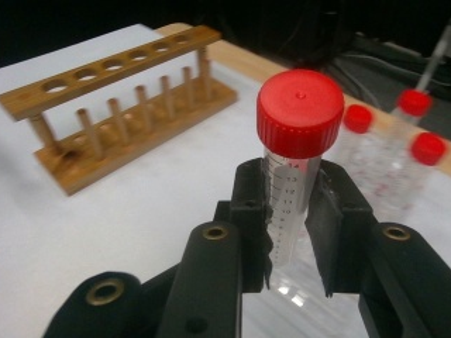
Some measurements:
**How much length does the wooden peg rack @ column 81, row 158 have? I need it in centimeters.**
About 22.6 centimeters.

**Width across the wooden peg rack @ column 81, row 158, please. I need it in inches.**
About 4.2 inches.

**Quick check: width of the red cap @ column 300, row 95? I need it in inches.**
About 0.6 inches.

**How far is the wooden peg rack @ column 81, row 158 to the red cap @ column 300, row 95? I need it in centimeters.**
About 32.0 centimeters.

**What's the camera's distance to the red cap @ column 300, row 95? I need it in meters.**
About 0.060 meters.

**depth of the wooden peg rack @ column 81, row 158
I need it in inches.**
About 12.5 inches.

